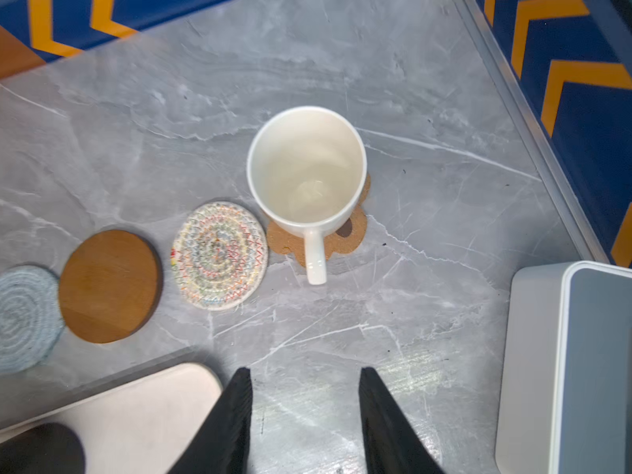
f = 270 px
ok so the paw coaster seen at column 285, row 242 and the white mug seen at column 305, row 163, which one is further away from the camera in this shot The paw coaster.
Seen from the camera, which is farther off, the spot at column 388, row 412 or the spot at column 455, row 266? The spot at column 455, row 266.
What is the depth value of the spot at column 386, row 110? About 30.1 cm.
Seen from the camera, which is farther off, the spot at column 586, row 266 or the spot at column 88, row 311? The spot at column 88, row 311.
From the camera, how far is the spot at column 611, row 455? About 18.8 cm.
